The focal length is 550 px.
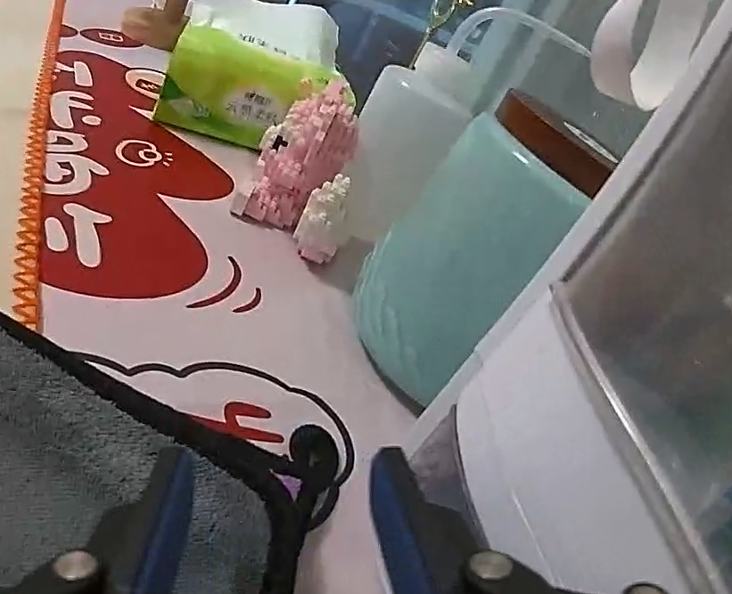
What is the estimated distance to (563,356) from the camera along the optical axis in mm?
108

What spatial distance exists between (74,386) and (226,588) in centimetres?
8.4

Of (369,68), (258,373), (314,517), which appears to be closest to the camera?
(314,517)

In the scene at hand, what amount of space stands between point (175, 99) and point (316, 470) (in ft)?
0.901

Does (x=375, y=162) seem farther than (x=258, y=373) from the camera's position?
Yes

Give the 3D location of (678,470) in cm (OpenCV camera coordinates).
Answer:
(6.6, 3.4, 9.5)

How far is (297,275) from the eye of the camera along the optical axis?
29.2 cm

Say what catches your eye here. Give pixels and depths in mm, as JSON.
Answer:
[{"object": "white appliance", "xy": [590, 508], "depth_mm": 94}]

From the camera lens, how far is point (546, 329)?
0.377ft

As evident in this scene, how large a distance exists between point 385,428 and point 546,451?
0.136 m

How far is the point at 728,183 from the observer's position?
9.3 centimetres

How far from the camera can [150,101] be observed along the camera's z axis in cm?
37.7

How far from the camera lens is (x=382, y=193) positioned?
0.976 feet

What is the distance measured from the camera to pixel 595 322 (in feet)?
0.357

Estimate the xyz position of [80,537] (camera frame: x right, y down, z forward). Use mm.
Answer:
(-77, 67, 125)

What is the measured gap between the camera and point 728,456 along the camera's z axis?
0.101 metres

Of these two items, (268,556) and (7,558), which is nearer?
(7,558)

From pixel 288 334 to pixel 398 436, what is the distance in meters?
0.070
